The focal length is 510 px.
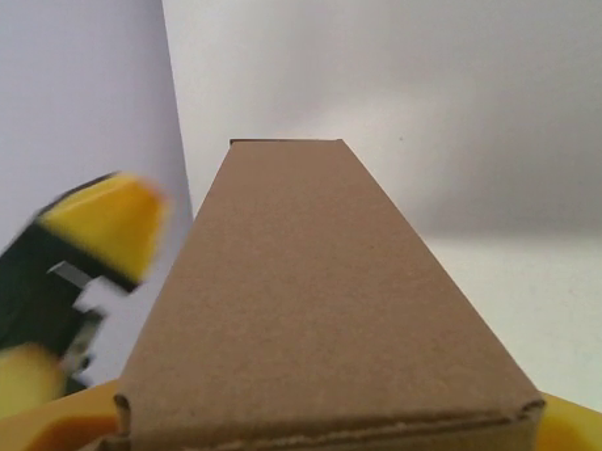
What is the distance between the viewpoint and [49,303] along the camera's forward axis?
0.231 meters

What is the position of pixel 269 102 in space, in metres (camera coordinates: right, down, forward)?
(-0.025, -0.099, 0.407)

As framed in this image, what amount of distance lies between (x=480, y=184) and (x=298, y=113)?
0.583ft

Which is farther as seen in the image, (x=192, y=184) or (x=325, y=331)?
(x=192, y=184)

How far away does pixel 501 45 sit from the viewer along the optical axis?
194 millimetres

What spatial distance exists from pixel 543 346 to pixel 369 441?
0.179 meters

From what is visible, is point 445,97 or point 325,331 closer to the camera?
point 325,331

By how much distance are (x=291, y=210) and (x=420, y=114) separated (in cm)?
16.4

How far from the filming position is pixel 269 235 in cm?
8.8

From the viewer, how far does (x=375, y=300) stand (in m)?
0.068

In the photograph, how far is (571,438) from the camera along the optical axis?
66mm

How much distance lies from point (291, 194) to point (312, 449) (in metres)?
0.068

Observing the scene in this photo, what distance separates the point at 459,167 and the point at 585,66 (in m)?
0.071

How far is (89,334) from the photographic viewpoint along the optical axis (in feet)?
0.803

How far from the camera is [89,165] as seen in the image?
2.223 feet

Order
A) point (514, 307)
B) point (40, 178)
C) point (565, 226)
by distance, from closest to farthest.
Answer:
1. point (565, 226)
2. point (514, 307)
3. point (40, 178)

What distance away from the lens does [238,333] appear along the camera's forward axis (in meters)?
0.060

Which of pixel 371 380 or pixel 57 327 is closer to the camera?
pixel 371 380

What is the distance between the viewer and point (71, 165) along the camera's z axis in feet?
2.192

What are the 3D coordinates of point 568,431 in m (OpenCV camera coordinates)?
(0.035, 0.027, 0.067)

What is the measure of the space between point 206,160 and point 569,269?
477 millimetres

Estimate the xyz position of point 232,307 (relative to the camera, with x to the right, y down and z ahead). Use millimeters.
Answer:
(-9, 10, 66)

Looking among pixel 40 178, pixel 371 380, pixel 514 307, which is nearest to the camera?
pixel 371 380
